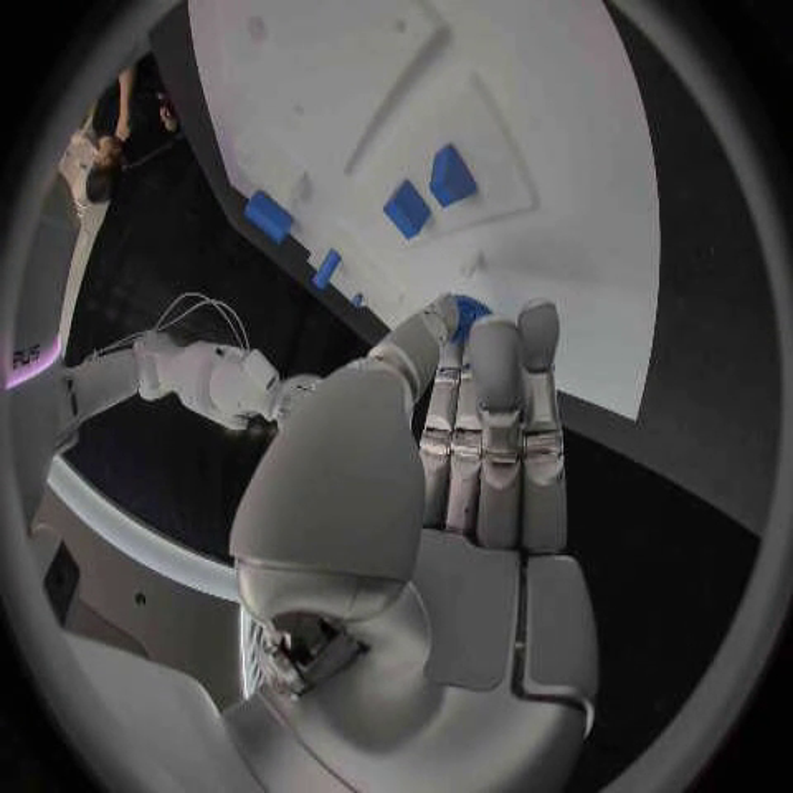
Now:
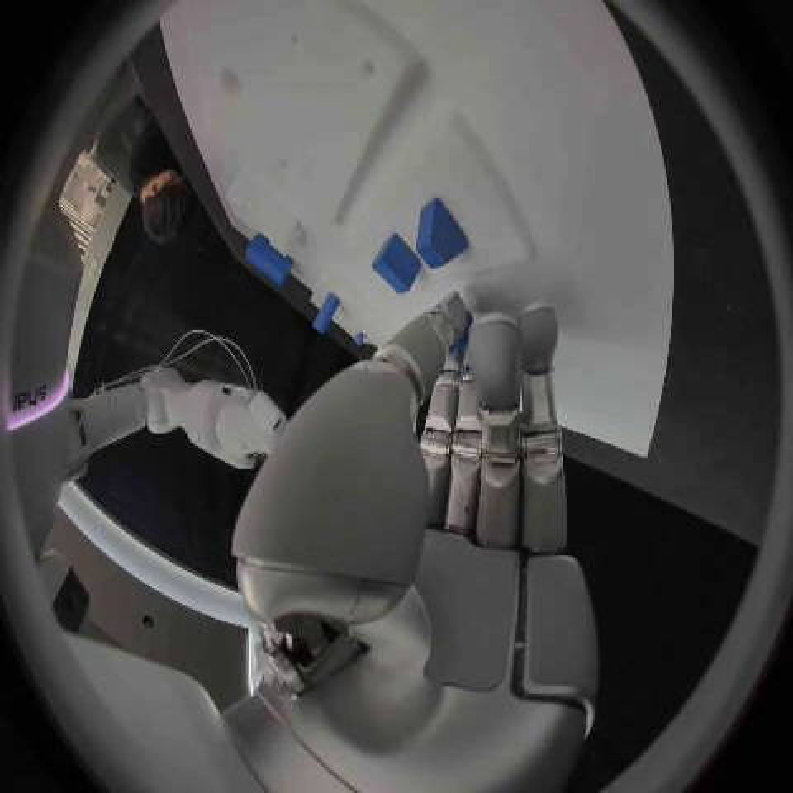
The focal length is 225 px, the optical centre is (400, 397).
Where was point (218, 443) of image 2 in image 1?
[212, 405]
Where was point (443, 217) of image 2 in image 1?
[455, 161]
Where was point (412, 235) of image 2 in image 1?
[423, 179]
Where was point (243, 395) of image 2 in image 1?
[237, 355]
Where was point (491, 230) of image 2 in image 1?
[499, 178]
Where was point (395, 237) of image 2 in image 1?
[406, 183]
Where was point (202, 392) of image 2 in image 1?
[195, 354]
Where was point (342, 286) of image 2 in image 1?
[345, 241]
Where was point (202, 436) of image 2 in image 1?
[195, 400]
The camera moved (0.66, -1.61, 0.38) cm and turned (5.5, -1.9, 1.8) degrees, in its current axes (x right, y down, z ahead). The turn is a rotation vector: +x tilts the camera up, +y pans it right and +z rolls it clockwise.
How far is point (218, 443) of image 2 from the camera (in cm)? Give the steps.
In image 1: (212, 405)
Lens distortion: too large to triangulate
Depth ≈ 29.9 cm
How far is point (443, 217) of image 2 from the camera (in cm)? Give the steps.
In image 1: (455, 161)
Lens distortion: too large to triangulate
Depth ≈ 7.5 cm
